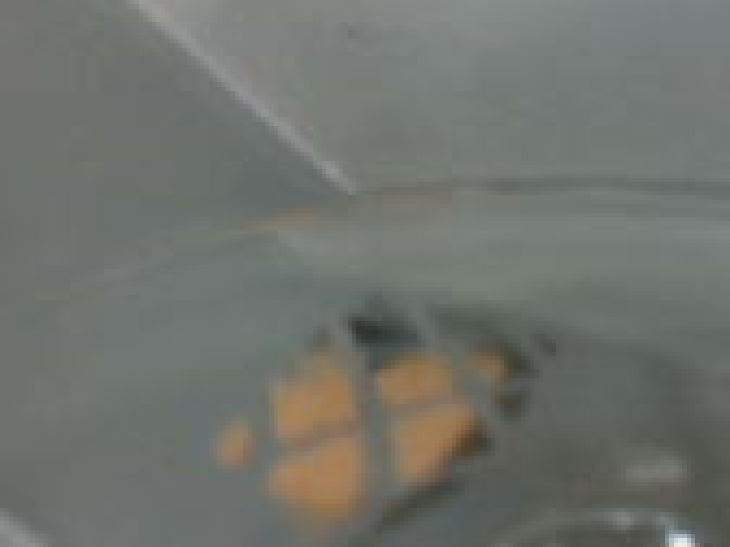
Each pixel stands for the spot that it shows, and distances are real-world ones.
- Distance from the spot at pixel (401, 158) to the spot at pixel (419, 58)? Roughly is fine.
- ~2 centimeters
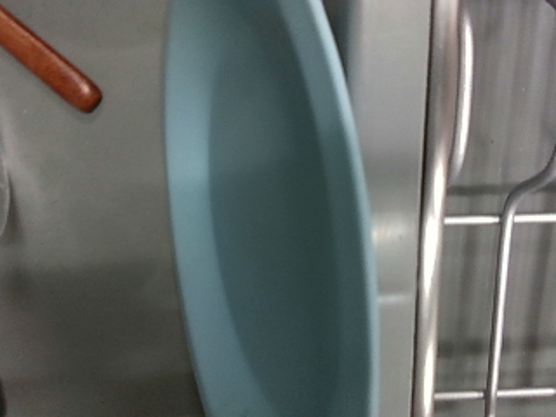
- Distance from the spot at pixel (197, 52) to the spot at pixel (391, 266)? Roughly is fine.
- ~11 centimeters
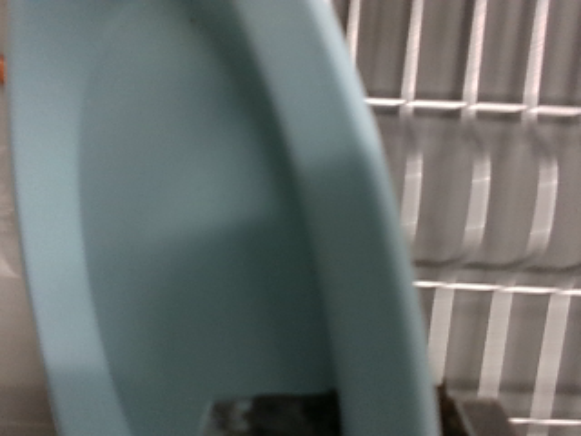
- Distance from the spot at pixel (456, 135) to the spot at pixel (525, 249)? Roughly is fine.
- ~7 centimeters
